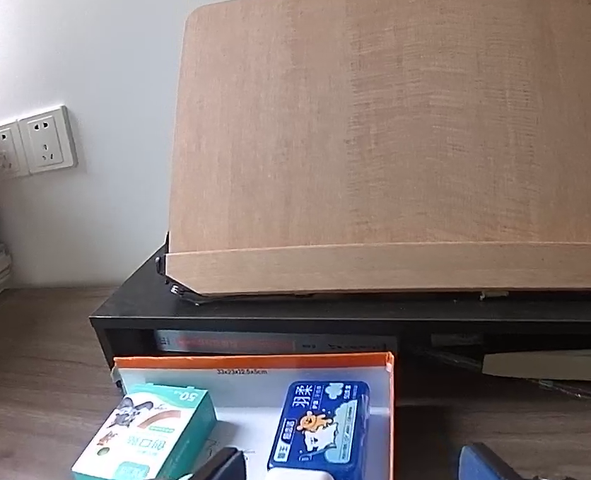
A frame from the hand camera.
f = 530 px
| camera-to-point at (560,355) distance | 14 inches. |
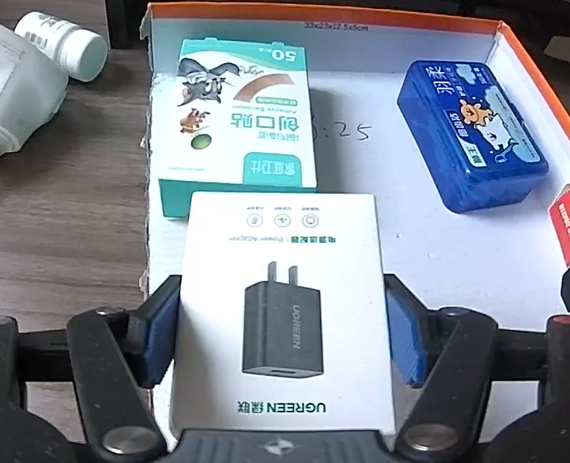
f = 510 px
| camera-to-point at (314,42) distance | 12 inches. |
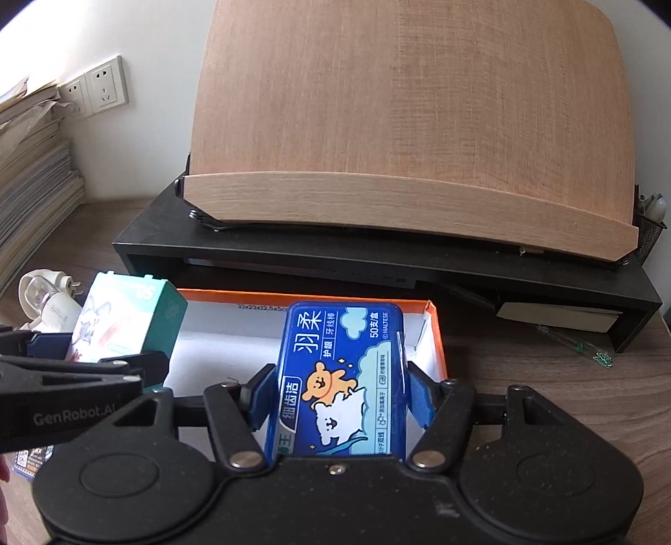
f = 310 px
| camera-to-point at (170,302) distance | 7 inches. |
